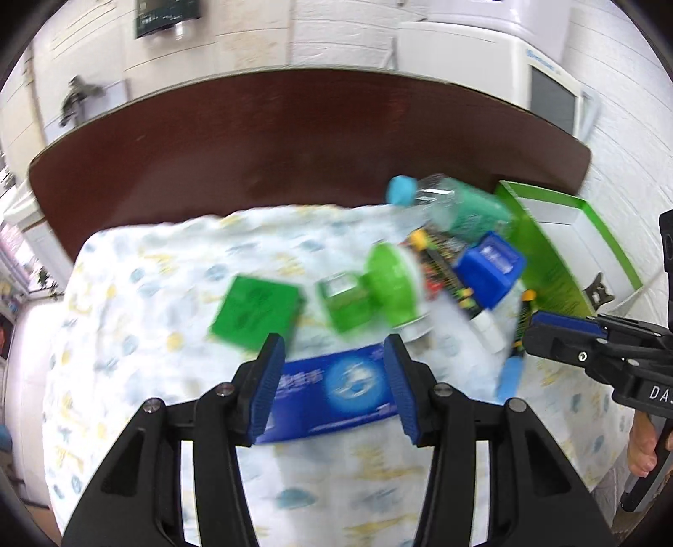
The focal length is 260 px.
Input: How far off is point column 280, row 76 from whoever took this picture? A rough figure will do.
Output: 15 cm
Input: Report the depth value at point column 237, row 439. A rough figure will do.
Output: 6 cm
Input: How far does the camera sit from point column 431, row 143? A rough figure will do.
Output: 22 cm
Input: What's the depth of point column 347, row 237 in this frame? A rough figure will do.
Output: 26 cm
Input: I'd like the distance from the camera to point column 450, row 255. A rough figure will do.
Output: 24 cm
